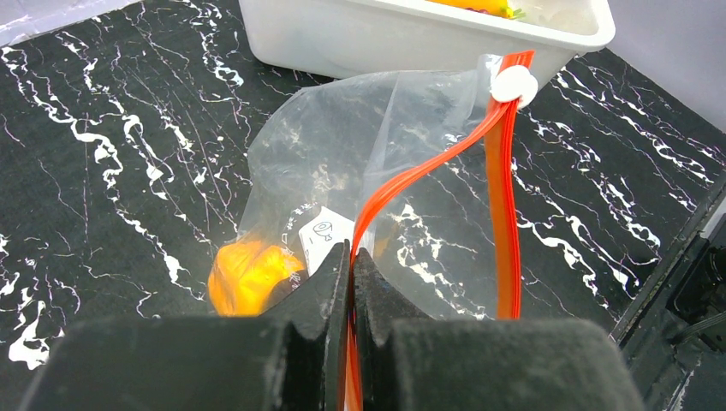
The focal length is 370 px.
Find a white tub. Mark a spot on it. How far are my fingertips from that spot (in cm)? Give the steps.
Where the fingertips would meet: pixel (351, 256), depth ≈ 14.9 cm
White tub: pixel (341, 38), depth ≈ 40.9 cm
Ahead = object depth - fingertip depth = 40.9 - 14.9 = 26.0 cm
Right of the fingertips ≈ -1.5 cm
Down from the fingertips ≈ -20.8 cm
Total distance = √(ahead² + right² + down²) = √(26.0² + (-1.5)² + (-20.8)²) = 33.3 cm
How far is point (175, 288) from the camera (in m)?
0.345
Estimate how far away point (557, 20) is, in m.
0.454
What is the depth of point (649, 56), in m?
0.597
